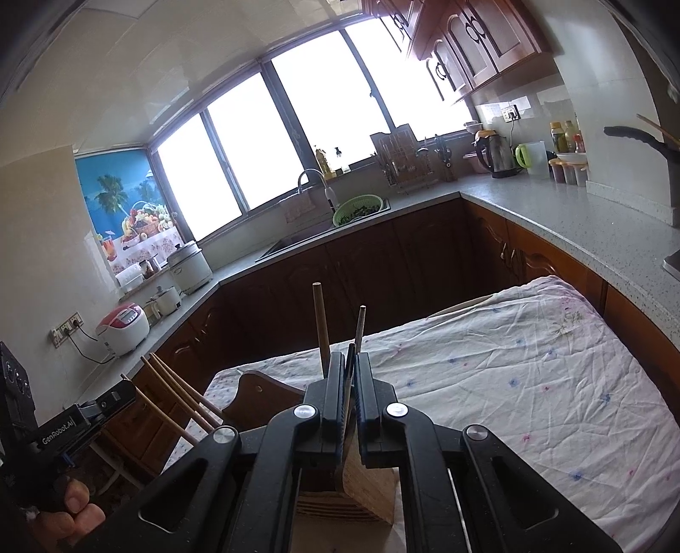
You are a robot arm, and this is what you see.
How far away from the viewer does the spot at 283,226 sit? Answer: Looks like 72.2 inches.
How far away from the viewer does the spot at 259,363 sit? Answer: Looks like 21.4 inches.
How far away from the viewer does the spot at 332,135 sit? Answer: Looks like 66.1 inches.
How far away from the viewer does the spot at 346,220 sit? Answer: Looks like 57.5 inches.
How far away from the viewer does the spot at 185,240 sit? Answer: Looks like 82.2 inches.
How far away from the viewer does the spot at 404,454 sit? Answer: Looks like 2.5 inches.
